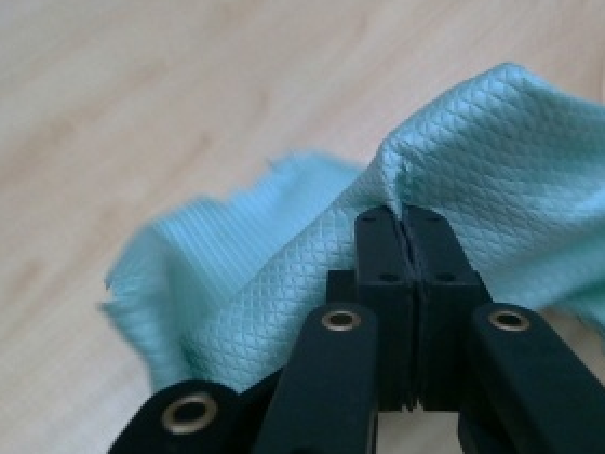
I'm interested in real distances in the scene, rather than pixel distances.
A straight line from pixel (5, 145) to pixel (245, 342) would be 18.8cm long.
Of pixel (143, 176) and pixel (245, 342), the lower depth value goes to pixel (245, 342).
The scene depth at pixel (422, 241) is 8.7cm.
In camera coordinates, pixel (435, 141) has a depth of 9.2cm.
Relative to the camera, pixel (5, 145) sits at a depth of 23.6cm.
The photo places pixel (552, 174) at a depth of 9.0cm.
